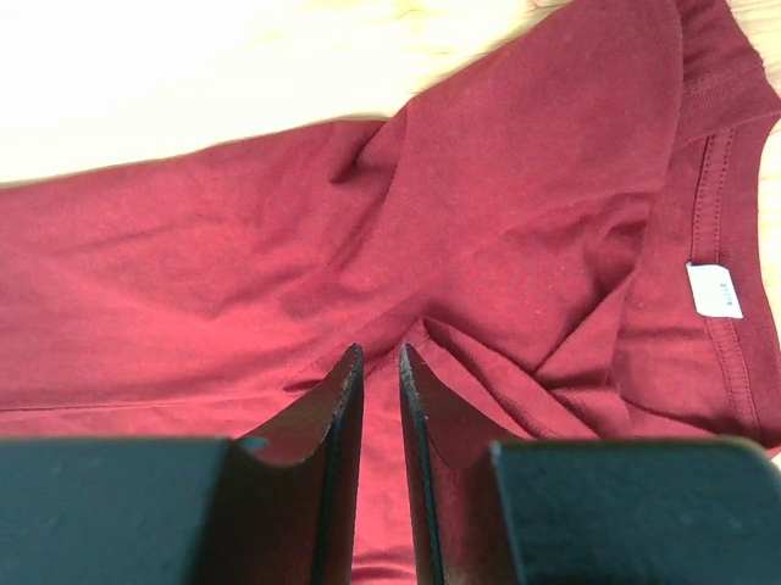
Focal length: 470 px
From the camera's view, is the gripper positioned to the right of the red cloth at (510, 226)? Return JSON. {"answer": false}
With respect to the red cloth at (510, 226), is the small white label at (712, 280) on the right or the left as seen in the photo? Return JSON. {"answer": "right"}
